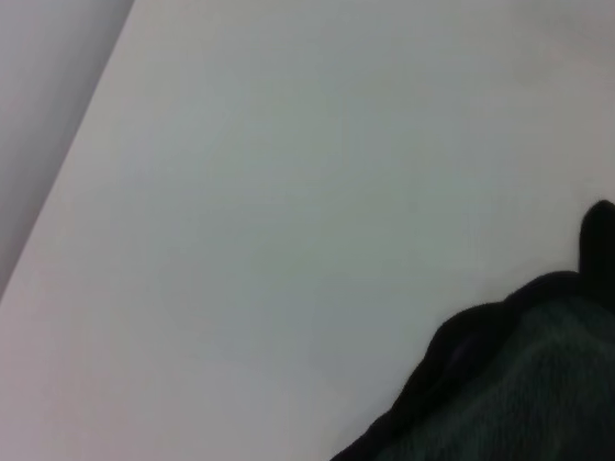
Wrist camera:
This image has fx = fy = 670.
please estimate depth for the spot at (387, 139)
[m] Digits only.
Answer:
0.286
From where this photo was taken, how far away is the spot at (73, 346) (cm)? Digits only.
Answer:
32.2
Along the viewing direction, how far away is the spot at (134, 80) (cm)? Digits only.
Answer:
37.2
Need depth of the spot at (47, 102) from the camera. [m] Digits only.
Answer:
0.385
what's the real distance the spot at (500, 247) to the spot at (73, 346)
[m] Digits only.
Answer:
0.203
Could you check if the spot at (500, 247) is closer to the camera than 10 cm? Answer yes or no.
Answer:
No
